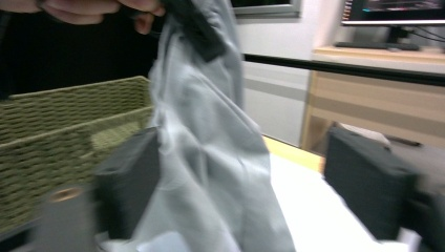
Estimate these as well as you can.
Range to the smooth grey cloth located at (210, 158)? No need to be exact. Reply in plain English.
Its depth is about 0.18 m.
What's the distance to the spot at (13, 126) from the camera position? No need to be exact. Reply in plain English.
0.48 m.
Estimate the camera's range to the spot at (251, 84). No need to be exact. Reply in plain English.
It's about 1.63 m away.
